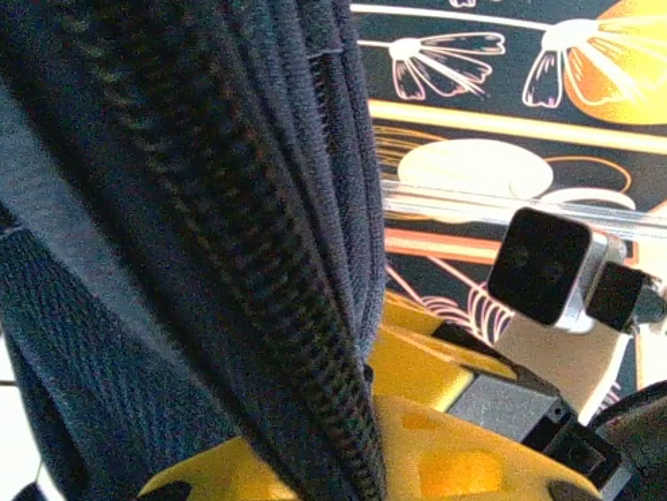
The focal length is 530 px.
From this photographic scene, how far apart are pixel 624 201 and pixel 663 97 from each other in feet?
1.020

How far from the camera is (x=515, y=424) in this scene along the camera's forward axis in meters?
0.159

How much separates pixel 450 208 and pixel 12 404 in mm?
742

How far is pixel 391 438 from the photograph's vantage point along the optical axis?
0.075m

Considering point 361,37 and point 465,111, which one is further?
point 465,111

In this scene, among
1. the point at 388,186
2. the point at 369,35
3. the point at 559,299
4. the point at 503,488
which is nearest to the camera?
the point at 503,488

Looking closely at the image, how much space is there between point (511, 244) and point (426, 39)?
410 mm

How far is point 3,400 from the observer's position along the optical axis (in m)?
0.363

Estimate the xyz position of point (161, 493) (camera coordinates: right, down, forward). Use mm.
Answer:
(-20, 28, 62)

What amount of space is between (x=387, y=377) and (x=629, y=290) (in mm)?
113

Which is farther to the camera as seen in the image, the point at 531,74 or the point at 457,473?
the point at 531,74

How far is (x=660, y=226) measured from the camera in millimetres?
930

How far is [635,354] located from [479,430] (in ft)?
3.206

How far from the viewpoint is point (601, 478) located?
6.69 inches

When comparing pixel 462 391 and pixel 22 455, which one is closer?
pixel 462 391

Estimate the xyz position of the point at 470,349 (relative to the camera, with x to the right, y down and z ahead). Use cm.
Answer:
(5.6, 4.0, 21.7)

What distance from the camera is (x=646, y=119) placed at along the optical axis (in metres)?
0.653

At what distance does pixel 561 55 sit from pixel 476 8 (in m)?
0.121

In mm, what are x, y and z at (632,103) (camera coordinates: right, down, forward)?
(363, -179, 626)

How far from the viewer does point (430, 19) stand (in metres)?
0.538

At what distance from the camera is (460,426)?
7.9 cm

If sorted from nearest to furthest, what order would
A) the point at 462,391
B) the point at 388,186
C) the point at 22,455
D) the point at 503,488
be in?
the point at 503,488, the point at 462,391, the point at 22,455, the point at 388,186

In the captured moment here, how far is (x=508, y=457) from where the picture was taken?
0.230 ft
